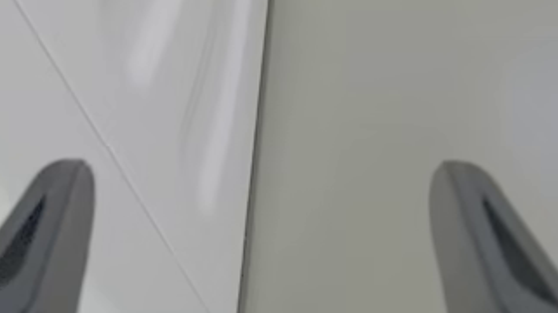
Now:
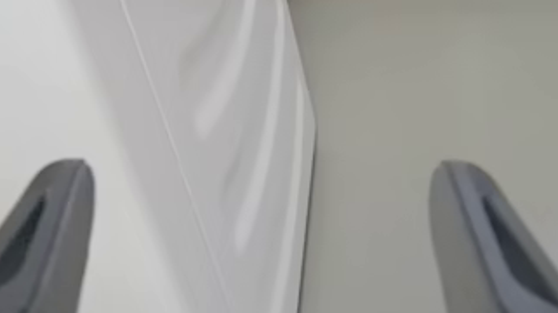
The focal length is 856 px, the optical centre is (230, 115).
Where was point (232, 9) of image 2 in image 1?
out of view
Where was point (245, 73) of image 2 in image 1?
out of view
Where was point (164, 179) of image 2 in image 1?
out of view
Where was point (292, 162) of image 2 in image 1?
out of view
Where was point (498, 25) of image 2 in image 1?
out of view
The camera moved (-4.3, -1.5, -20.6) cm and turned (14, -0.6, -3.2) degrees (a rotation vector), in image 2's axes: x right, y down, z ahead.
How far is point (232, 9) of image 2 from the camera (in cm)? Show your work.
Match in image 1: out of view, so can't triangulate
Depth ~ 63.3 cm
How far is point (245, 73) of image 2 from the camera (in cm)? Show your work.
Match in image 1: out of view, so can't triangulate
Depth ~ 65.3 cm
